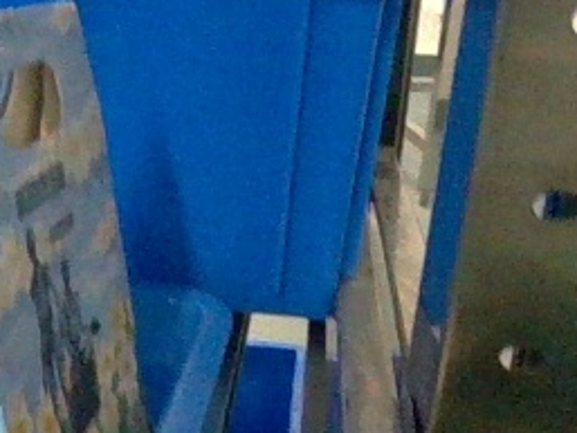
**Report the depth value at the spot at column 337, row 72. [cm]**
roughly 37.6 cm

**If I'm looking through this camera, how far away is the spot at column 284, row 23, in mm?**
roughly 372 mm

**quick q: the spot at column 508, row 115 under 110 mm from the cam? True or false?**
false

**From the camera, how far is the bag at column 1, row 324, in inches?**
roughly 8.2 in

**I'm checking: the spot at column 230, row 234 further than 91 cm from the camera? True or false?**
false

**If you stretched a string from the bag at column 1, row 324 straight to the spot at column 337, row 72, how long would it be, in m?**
roughly 0.209 m

